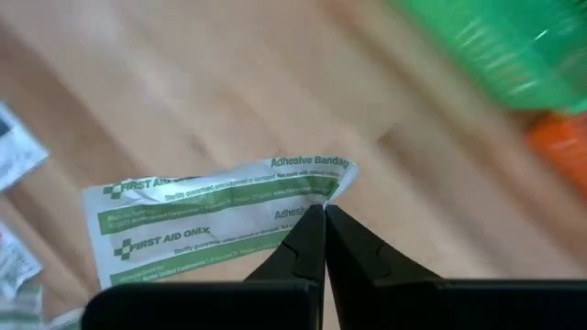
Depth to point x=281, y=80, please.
Maybe 22.1 cm.
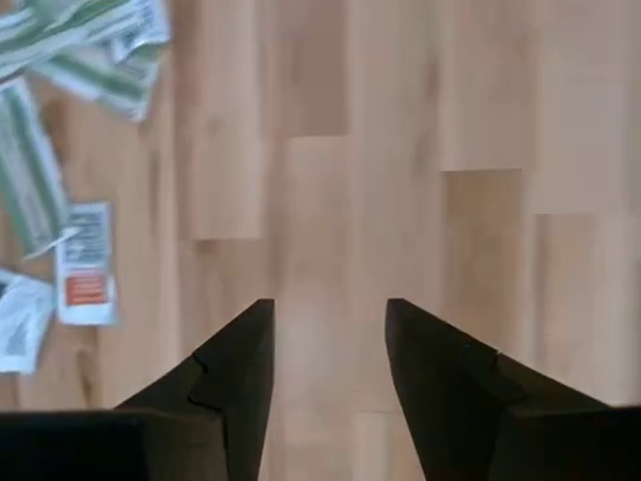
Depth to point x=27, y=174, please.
Maybe 21.2 cm.
